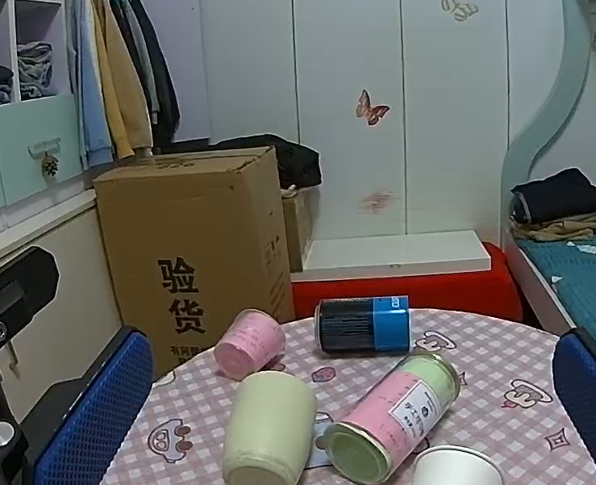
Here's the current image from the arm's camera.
> How far away does pixel <302, 173> sit from the point where this was shot? Reply in plain English.
Roughly 5.5 feet.
> Pixel <578, 215> and pixel <503, 91>: distance? Reply in plain English.
approx 1.8 feet
> Tell me how far into the scene pixel <396, 159> sits, measured from the camera. Reply in plain English.
Roughly 6.0 feet.
> Pixel <68, 279> is how far from the camera? Reply in plain English.
3.8 feet or so.
> Between pixel <396, 159> and pixel <302, 173>, how far is it? Reply in plain English.
About 1.3 feet apart.
> Calculate the distance from pixel <472, 436> to pixel <68, 279>. Reply in plain English.
Estimated: 3.4 feet.
